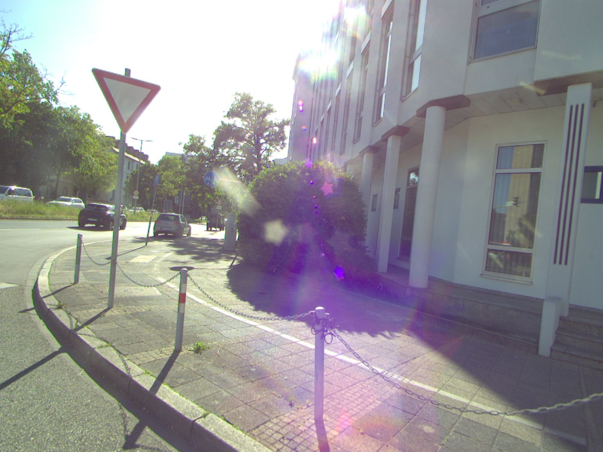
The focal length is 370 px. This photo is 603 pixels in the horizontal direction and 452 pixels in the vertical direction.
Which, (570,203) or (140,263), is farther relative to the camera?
(140,263)

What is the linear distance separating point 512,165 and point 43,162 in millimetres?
56084

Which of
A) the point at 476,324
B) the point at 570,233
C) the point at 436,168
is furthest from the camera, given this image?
the point at 436,168

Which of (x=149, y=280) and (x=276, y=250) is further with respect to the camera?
(x=276, y=250)

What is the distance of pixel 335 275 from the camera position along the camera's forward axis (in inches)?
384

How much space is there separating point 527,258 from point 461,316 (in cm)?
207

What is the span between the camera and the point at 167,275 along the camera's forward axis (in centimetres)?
904

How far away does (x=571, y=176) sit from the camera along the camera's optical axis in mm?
5574

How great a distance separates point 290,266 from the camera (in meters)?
9.69

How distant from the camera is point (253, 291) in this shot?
25.8 feet

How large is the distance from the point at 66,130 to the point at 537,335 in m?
64.2

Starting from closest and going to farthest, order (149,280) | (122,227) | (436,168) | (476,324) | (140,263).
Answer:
1. (476,324)
2. (436,168)
3. (149,280)
4. (140,263)
5. (122,227)

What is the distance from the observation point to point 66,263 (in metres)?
9.77

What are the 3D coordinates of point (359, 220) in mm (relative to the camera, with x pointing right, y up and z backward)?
(1588, 153, -10121)

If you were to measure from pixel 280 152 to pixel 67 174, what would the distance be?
153 feet

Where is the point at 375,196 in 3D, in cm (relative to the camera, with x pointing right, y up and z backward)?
(297, 113, -1473)

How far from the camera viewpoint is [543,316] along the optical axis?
5543 millimetres

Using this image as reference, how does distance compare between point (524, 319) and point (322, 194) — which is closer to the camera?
point (524, 319)

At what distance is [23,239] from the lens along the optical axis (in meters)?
14.3

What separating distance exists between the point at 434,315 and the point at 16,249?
1213cm

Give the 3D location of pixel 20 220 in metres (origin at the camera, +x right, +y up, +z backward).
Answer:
(-16.31, 0.29, -22.41)

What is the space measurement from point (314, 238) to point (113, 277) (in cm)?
456

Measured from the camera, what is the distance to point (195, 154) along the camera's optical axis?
29695 millimetres
